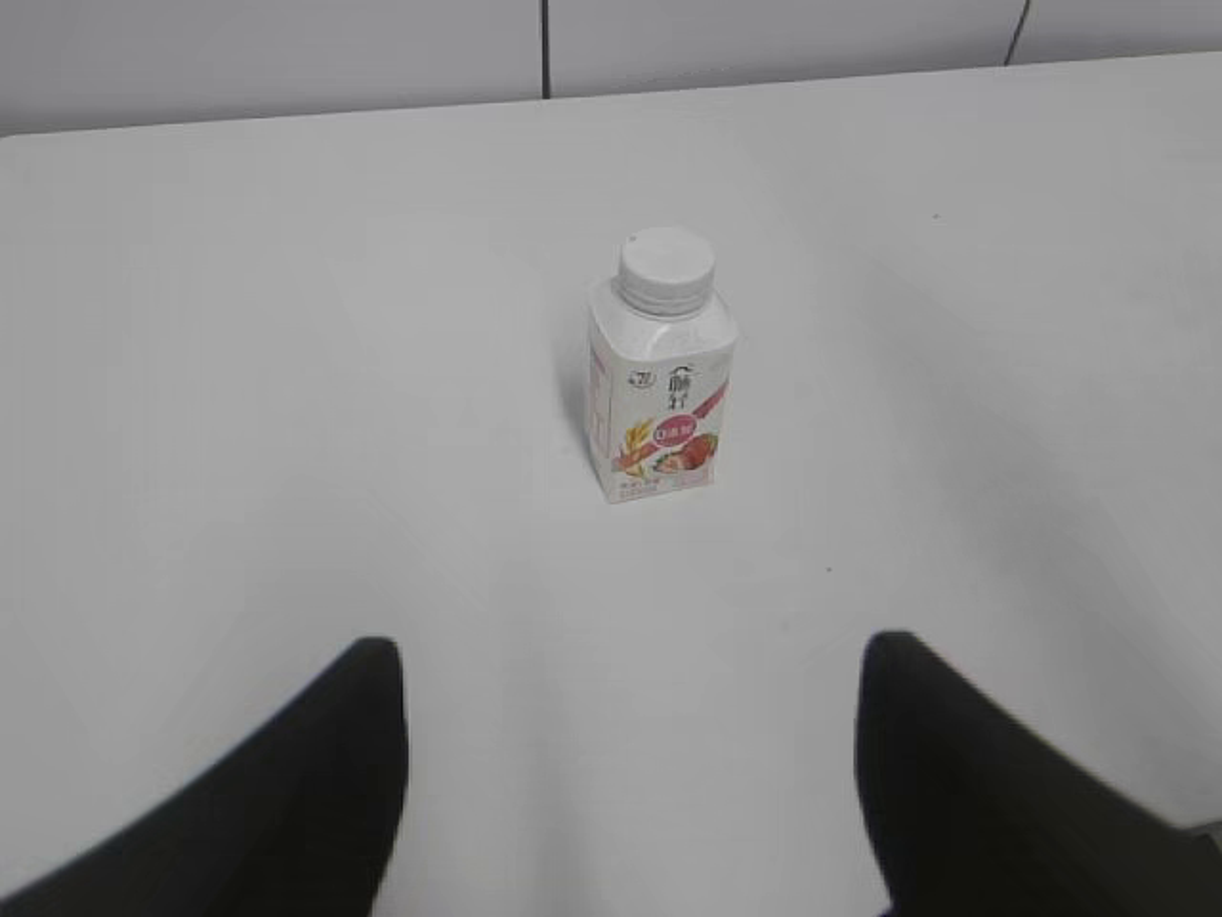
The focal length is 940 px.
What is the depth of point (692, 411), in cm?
37.1
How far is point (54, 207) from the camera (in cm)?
58.5
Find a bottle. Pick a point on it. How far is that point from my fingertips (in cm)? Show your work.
Where the fingertips would meet: at (632, 704), depth ≈ 12.0 cm
Bottle: at (661, 409), depth ≈ 36.5 cm
Forward = object depth - fingertip depth = 36.5 - 12.0 = 24.5 cm
Right of the fingertips ≈ 1.7 cm
Down from the fingertips ≈ -4.2 cm
Distance = √(forward² + right² + down²) = √(24.5² + 1.7² + (-4.2)²) = 24.9 cm
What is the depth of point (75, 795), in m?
0.343
